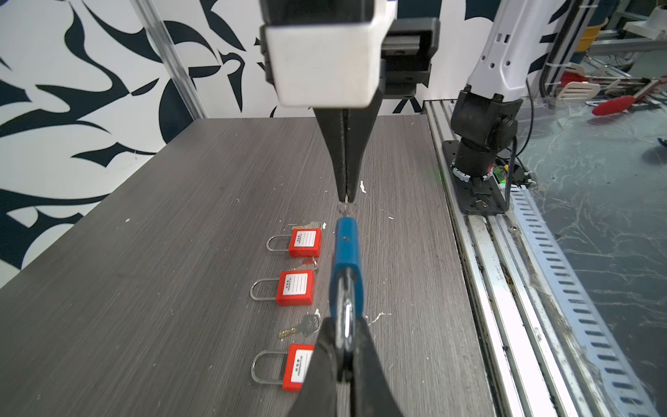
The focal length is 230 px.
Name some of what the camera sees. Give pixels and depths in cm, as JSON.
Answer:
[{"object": "aluminium rail", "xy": [479, 253], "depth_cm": 34.0}, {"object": "blue padlock", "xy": [346, 260], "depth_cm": 9.2}]

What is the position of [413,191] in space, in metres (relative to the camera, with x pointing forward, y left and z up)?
(0.438, -0.135, 0.014)

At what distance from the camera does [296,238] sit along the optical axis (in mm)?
362

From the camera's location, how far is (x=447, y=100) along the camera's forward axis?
672 mm

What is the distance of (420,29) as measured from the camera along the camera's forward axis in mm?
123

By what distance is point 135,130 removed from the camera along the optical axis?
0.60 meters

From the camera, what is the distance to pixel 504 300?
0.957 feet

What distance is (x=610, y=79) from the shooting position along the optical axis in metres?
0.62

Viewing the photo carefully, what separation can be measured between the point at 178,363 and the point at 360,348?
1.032 ft

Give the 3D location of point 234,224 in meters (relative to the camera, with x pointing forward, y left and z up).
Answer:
(0.421, 0.196, -0.042)

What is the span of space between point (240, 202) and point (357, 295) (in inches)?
16.75

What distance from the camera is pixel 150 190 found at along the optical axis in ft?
1.68

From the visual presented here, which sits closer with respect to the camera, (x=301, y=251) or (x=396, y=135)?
(x=301, y=251)

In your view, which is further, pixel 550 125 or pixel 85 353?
pixel 550 125

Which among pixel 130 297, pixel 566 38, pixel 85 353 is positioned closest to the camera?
pixel 85 353

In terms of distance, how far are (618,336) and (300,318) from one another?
0.36 m

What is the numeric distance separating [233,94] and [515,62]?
28.99 inches

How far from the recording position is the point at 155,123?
25.64 inches
